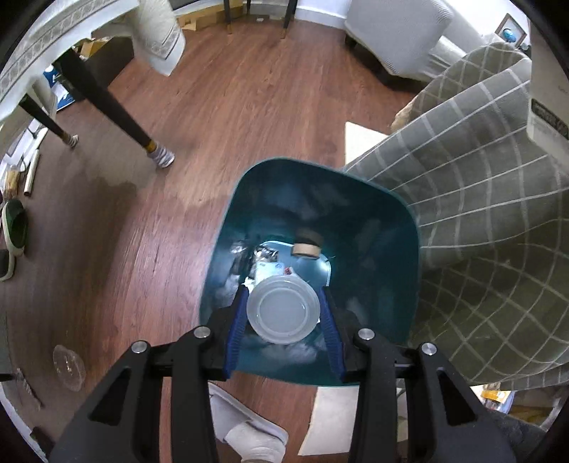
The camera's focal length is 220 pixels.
So how far away from us is pixel 334,177 in this picture, in m? Tell me briefly.
Answer: Looks like 0.24 meters.
So how far away from us is pixel 188,100 in this picture, in m? Tell me briefly.
Answer: Looks like 0.59 meters.
So how far away from us is pixel 164,137 in this picture, in m? Tell me briefly.
Answer: Looks like 0.54 meters.
So how far away from us is pixel 368,387 in this picture, in m? Tell me briefly.
Answer: Looks like 0.05 meters.
